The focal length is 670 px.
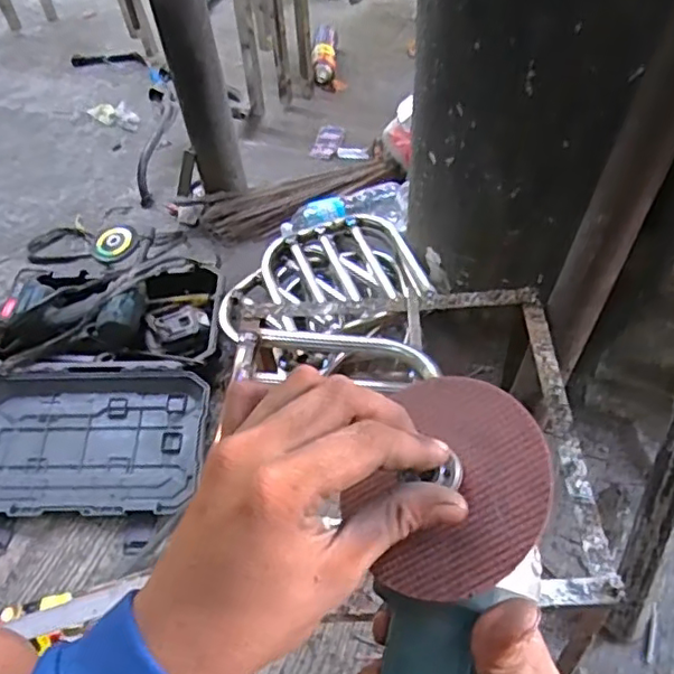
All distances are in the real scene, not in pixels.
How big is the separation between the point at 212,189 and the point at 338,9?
944 mm

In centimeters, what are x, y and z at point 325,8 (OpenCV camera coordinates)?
(-3.4, -96.0, 194.4)

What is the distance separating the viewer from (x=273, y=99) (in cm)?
160.1

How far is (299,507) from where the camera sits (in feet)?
0.812

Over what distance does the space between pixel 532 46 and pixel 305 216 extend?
0.603 m

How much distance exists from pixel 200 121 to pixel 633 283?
2.540 feet

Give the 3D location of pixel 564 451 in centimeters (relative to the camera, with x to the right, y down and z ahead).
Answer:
(23.3, 11.7, 68.0)

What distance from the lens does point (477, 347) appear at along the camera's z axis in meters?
1.108

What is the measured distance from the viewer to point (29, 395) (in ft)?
3.524

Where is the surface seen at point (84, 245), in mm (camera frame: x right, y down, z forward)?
(-522, -189, 1374)

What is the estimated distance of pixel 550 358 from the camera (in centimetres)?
75.4

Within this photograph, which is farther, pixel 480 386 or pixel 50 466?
pixel 50 466

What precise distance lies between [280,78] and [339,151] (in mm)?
276

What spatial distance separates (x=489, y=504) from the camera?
298mm

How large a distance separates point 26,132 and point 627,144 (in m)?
1.491

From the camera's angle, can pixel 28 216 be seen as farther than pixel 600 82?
Yes

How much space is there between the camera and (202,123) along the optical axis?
3.899 ft

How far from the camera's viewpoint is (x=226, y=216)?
1.312m

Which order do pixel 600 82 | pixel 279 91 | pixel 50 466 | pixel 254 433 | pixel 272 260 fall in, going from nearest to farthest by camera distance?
pixel 254 433, pixel 600 82, pixel 50 466, pixel 272 260, pixel 279 91

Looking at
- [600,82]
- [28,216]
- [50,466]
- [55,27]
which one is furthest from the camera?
[55,27]

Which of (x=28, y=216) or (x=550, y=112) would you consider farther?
(x=28, y=216)

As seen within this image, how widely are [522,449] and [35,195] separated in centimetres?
146.9

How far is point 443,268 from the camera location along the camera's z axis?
1.047 meters
